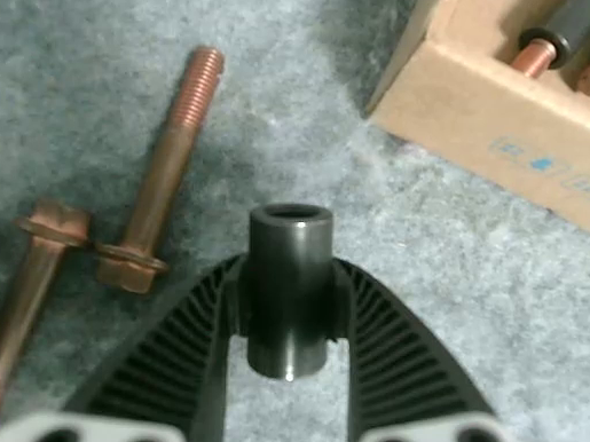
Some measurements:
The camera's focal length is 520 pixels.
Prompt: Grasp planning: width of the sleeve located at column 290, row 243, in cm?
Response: Roughly 2 centimeters.

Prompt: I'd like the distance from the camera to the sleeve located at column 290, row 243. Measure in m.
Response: Roughly 0.11 meters.

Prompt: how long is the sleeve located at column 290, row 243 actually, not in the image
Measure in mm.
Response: Roughly 39 millimeters.

